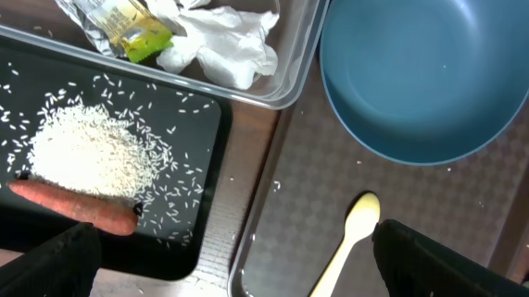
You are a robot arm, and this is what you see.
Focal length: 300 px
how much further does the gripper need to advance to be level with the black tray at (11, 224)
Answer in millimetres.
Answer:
161 mm
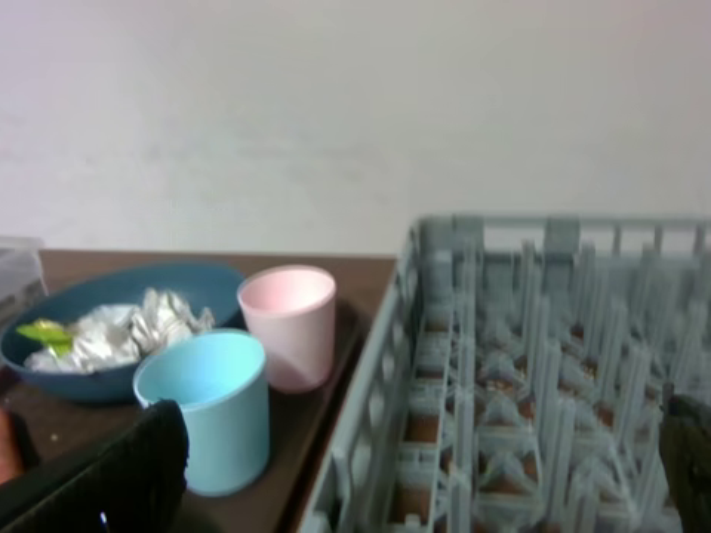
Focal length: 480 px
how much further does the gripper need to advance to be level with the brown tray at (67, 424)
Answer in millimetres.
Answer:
209 mm
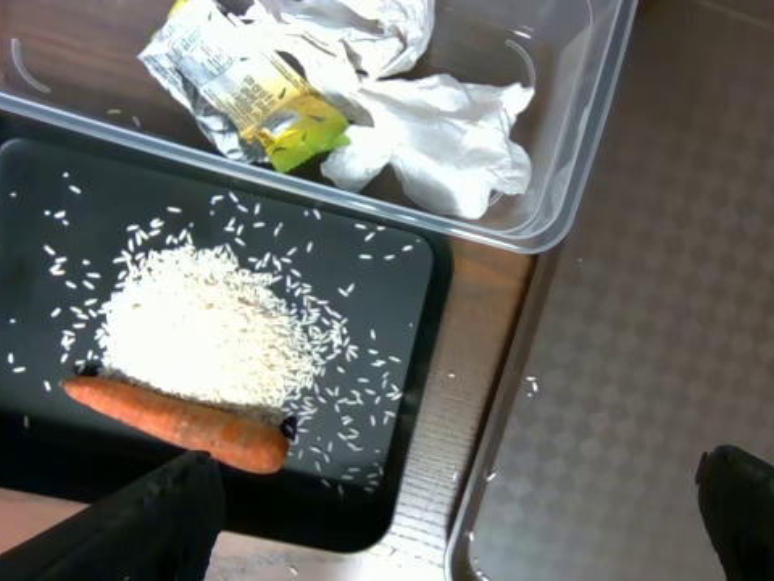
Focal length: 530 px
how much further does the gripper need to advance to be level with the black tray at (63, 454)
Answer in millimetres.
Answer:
161 mm
